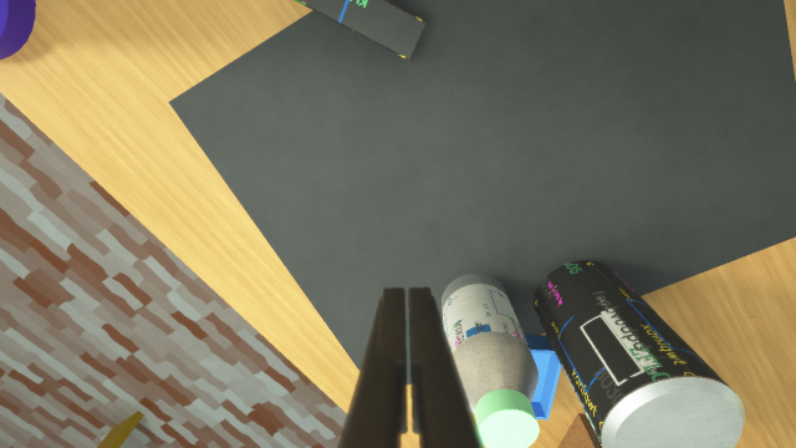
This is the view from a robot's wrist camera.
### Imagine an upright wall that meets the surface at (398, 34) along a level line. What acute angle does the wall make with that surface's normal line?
0 degrees.

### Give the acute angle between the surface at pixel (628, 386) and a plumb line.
1 degree.

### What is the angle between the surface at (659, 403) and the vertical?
89 degrees.

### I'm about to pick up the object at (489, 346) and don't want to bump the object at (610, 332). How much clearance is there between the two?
2 centimetres.

